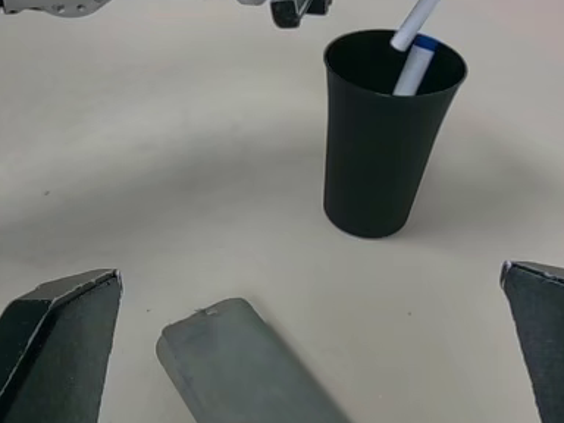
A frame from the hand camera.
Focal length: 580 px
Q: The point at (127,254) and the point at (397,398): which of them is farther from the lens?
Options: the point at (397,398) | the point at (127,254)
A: the point at (127,254)
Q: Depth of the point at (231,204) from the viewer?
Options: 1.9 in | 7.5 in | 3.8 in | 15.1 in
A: 15.1 in
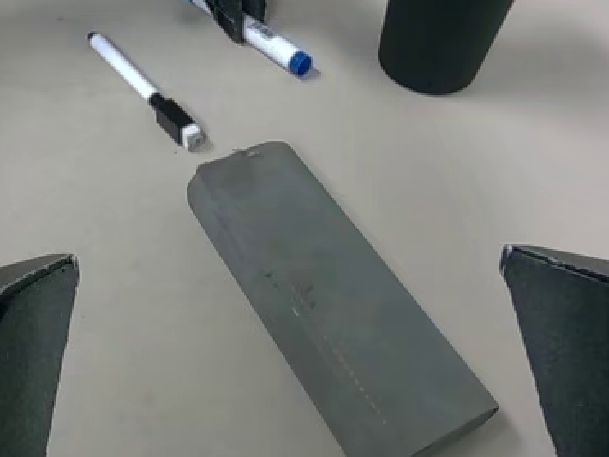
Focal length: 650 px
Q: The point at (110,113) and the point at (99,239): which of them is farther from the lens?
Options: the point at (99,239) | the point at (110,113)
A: the point at (110,113)
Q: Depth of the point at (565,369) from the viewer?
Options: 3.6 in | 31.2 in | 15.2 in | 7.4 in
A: 3.6 in
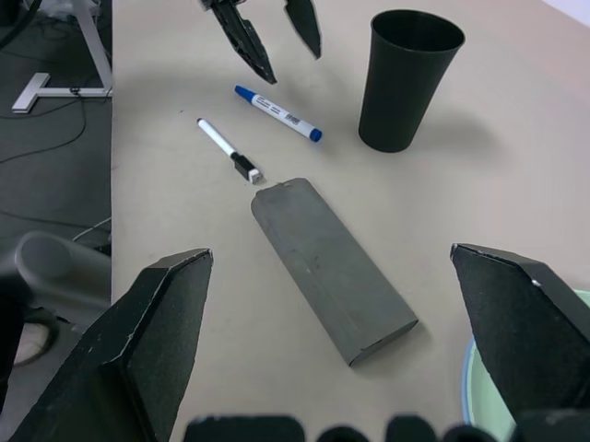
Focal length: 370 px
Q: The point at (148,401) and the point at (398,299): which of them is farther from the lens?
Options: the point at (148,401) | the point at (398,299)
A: the point at (398,299)
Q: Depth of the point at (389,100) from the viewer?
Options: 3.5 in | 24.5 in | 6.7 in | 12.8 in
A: 12.8 in
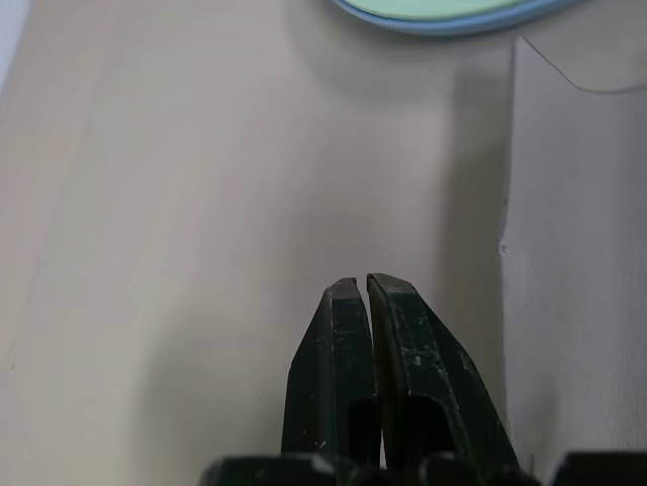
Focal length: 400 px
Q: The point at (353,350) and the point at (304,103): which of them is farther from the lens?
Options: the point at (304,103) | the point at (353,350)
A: the point at (304,103)
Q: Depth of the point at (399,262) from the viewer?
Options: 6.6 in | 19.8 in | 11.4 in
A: 6.6 in
